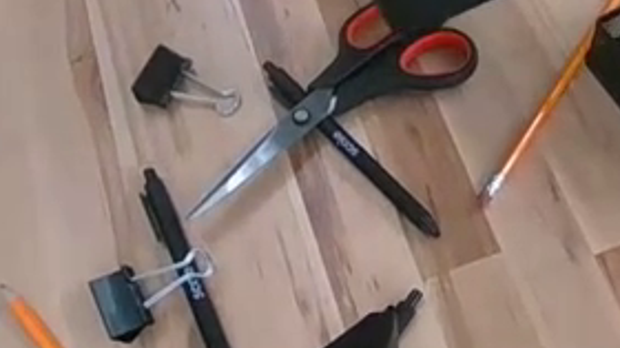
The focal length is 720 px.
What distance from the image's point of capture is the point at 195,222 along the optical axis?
391 millimetres

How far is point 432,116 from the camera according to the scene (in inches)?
15.63

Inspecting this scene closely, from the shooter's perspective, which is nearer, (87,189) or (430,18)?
(430,18)

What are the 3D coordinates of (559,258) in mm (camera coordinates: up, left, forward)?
(-42, -126, 347)

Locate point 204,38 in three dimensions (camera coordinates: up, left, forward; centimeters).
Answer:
(7.8, 5.8, 44.6)

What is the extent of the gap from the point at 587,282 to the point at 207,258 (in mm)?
192

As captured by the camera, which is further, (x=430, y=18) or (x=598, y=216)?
(x=598, y=216)

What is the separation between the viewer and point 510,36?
0.413m

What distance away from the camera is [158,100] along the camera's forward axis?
0.422m

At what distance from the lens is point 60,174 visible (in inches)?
16.44

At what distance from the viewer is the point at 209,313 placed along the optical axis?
0.360 meters

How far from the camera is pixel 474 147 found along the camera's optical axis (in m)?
0.384

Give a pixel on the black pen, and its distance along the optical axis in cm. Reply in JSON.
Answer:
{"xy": [350, 147], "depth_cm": 38.8}

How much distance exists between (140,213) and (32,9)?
0.519ft

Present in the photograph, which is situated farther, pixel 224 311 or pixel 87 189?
pixel 87 189

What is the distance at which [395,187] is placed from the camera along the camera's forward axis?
0.374m

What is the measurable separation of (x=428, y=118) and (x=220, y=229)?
0.125 metres

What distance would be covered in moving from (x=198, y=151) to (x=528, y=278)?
0.189 meters
